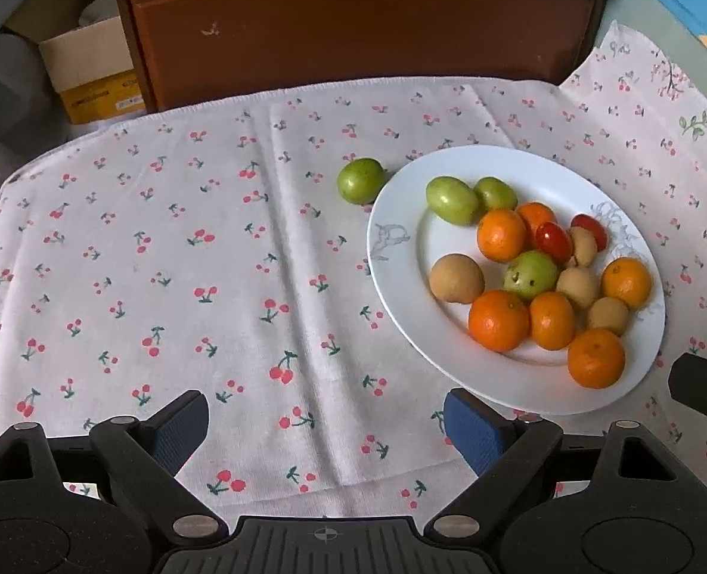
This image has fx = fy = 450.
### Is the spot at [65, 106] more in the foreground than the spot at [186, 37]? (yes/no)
No

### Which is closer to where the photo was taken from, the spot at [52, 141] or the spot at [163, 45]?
The spot at [163, 45]

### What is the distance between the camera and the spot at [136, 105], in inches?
About 18.5 in

